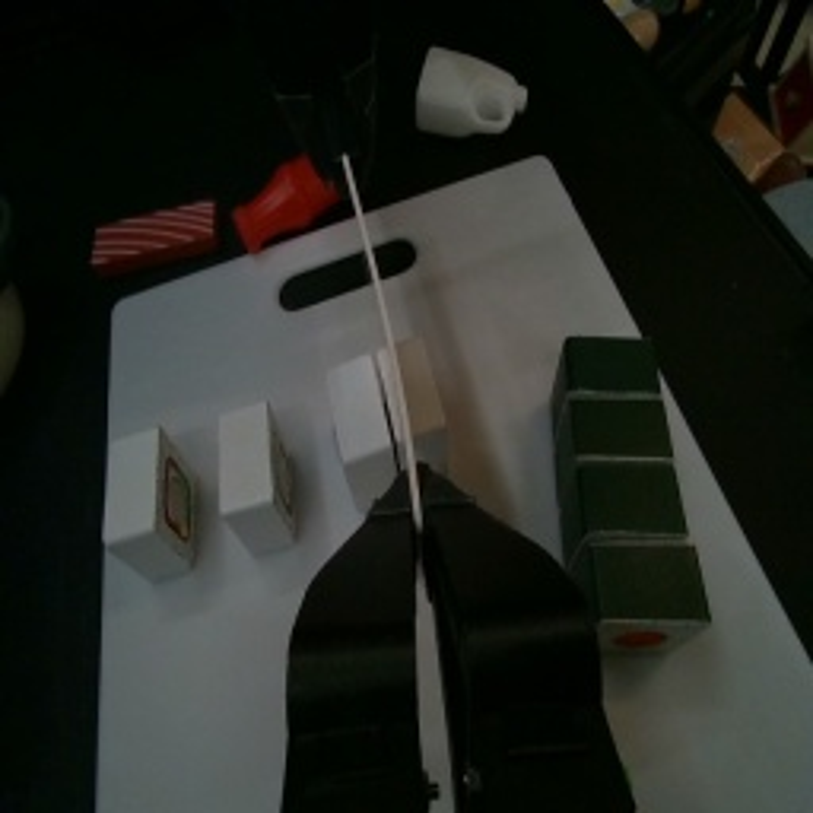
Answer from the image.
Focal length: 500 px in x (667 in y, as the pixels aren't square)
Query: Give me the depth of the white cup. (in inches)
Result: about 11.9 inches
Query: how big is the white cup lengthwise
(in inches)
Result: about 2.7 inches
Query: In three-dimensional space, how far apart are the green roll at pixel (620, 481) and the board at pixel (557, 258)? (in inches)
Result: about 4.9 inches
Query: How far do you reckon the white cup at pixel (471, 93) is from the red block at pixel (284, 208)? (in inches)
Result: about 4.9 inches
